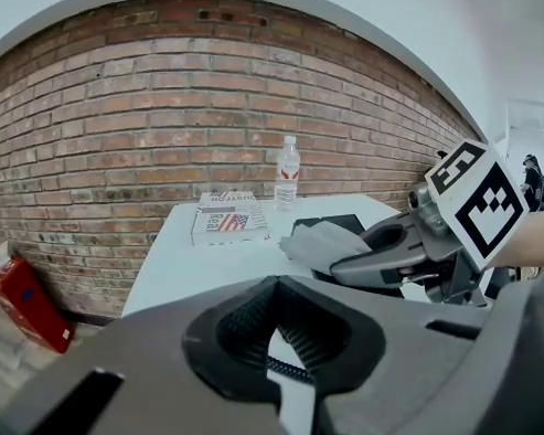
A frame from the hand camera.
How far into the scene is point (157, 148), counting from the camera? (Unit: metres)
0.433 metres
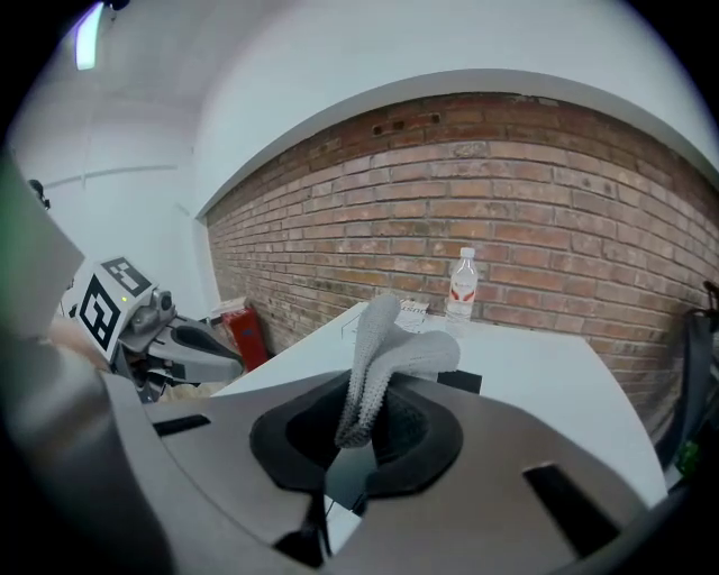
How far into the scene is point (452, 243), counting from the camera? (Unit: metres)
0.459 metres
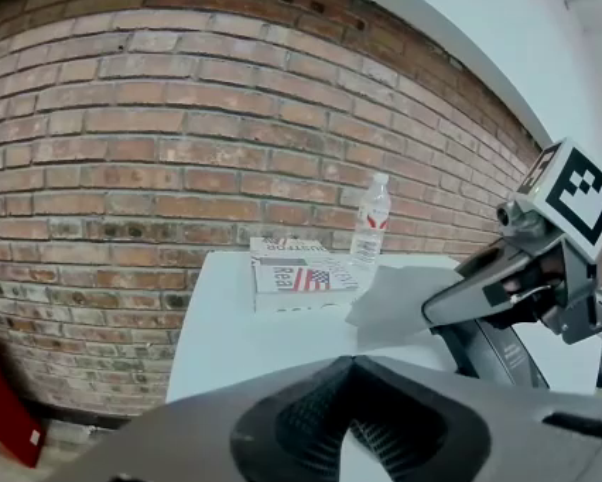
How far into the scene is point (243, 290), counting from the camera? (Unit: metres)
0.356 metres
